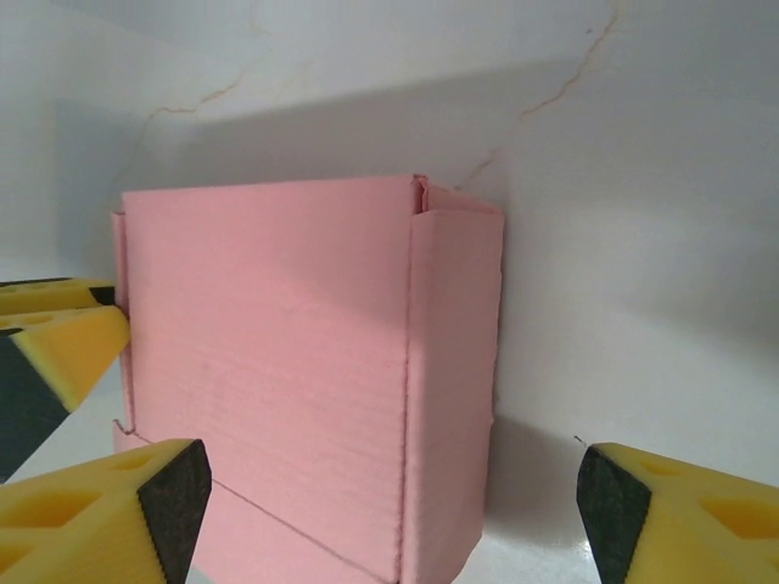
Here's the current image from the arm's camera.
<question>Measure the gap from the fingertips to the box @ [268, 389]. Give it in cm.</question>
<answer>Distance is 6.4 cm.</answer>
